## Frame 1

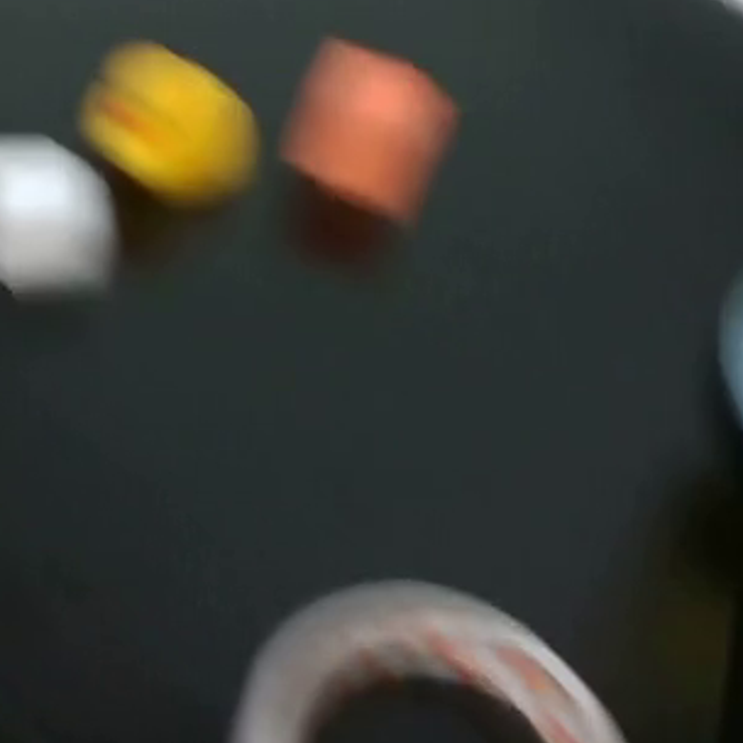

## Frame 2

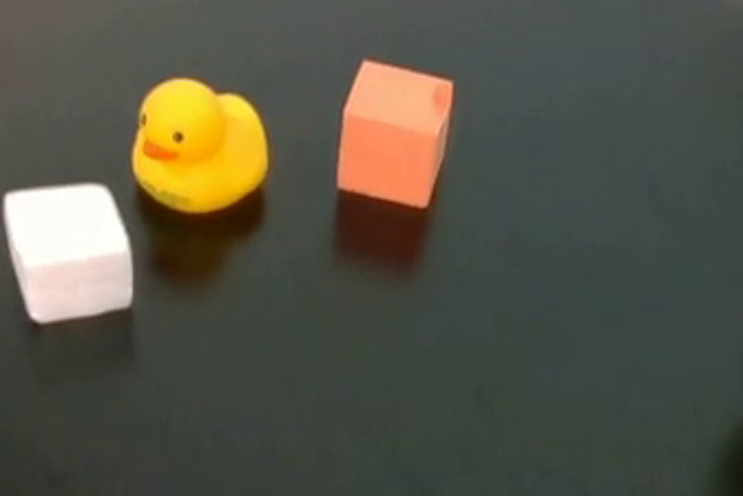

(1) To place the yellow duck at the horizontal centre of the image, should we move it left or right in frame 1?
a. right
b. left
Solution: a. right
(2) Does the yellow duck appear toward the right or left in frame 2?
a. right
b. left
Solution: b. left
